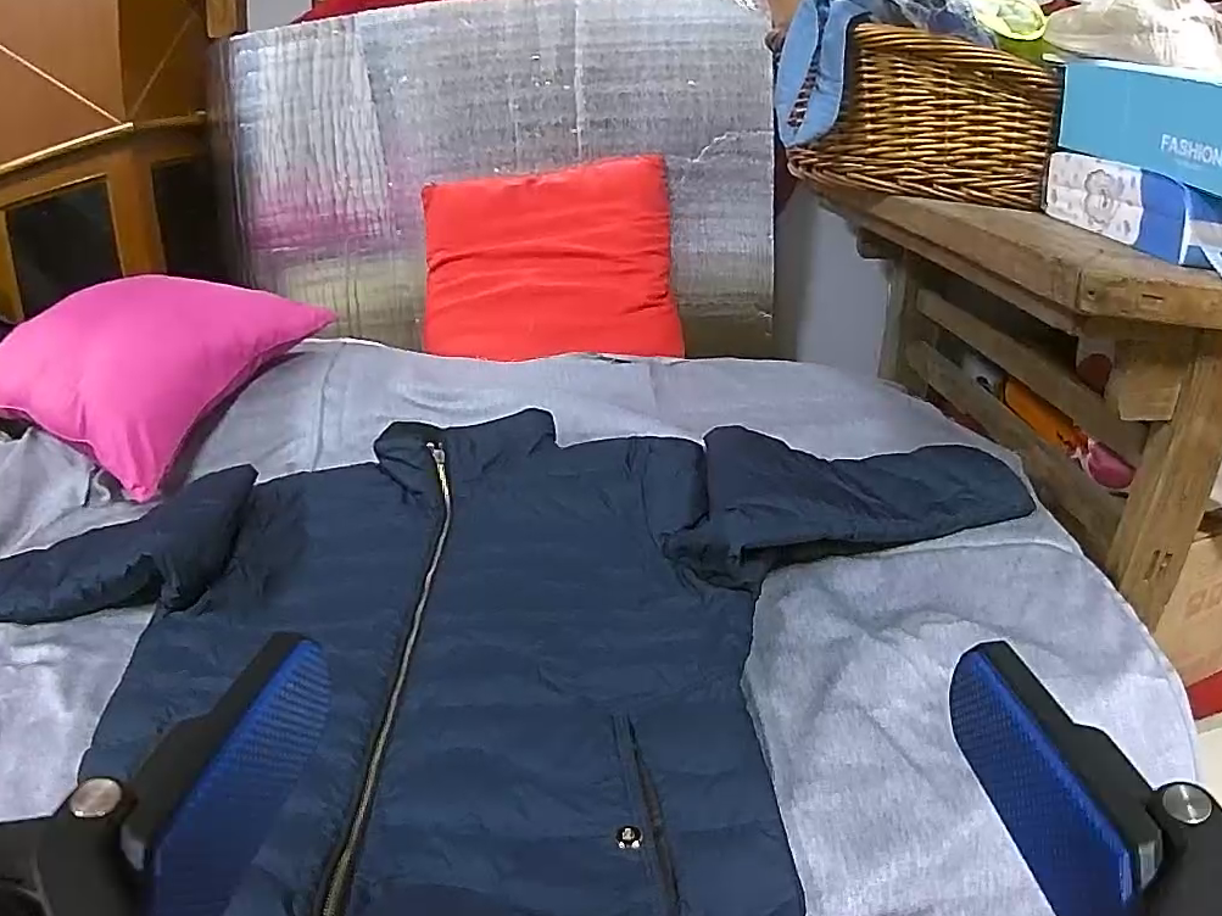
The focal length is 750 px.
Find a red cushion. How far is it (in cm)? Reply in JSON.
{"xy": [536, 263], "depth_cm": 117.5}
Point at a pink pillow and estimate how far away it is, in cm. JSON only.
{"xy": [123, 362], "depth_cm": 73.4}
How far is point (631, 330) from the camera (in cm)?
115.0
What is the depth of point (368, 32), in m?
1.117
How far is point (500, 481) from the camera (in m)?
0.713
